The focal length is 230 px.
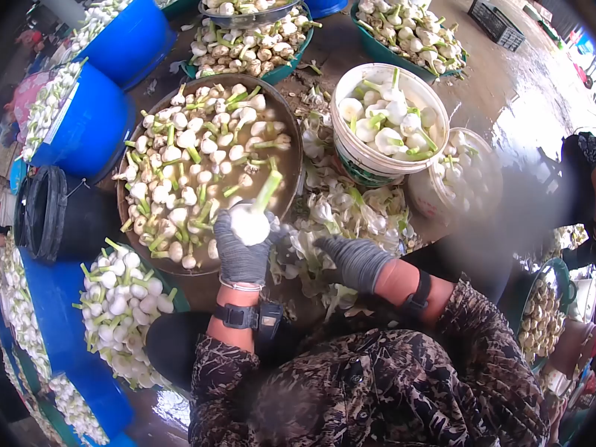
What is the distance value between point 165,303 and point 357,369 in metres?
0.582

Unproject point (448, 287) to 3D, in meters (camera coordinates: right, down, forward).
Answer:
(0.231, 0.097, 0.285)

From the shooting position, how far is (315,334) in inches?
15.36

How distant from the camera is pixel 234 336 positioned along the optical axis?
1.006 ft

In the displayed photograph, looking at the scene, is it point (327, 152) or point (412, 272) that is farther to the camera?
point (327, 152)

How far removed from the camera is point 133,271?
21.21 inches

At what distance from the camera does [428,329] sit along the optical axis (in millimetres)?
280

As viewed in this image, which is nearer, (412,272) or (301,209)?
(412,272)

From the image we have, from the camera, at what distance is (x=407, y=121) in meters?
0.432

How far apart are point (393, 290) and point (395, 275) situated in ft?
0.072

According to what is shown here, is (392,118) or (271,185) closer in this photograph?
(271,185)

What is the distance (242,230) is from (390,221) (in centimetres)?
49.6

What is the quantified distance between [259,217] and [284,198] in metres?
0.243

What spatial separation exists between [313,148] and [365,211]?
0.873 feet

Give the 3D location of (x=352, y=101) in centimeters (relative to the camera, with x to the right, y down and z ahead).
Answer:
(14.2, -31.3, 51.7)

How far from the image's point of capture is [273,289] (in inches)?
28.43

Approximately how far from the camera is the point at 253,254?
34.4 cm

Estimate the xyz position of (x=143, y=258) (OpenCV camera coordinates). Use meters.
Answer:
(-0.479, 0.106, 0.589)

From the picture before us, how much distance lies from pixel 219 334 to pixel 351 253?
236mm

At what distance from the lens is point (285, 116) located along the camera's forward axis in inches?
23.00

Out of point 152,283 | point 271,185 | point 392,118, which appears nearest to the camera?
point 271,185

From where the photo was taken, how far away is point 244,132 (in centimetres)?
60.7

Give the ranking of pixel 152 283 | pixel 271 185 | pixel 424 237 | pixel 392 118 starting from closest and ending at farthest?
pixel 271 185 → pixel 392 118 → pixel 152 283 → pixel 424 237
